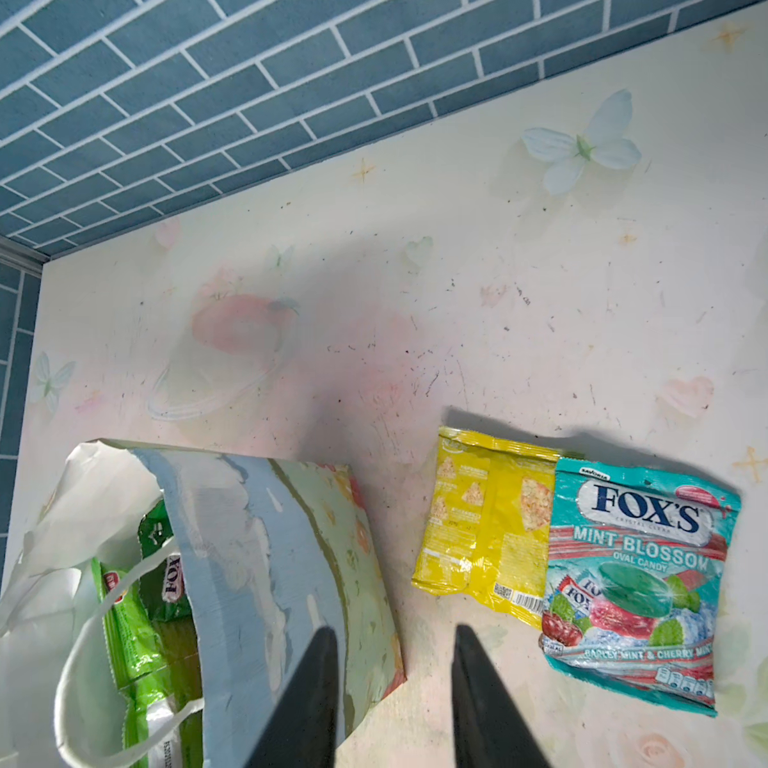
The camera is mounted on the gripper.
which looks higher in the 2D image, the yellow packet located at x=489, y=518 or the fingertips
The yellow packet located at x=489, y=518.
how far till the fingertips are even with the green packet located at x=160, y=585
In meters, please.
Roughly 0.164 m.
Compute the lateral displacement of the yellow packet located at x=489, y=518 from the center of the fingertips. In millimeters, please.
Right 92 mm.
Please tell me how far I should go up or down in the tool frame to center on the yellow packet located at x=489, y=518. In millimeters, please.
Down 170 mm.
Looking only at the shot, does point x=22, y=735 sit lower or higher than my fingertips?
Lower.
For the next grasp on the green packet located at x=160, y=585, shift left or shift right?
Left.
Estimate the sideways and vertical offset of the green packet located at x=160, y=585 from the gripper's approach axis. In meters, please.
Left 0.166 m, down 0.170 m.
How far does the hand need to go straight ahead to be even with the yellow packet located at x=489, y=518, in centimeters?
Roughly 23.3 cm.
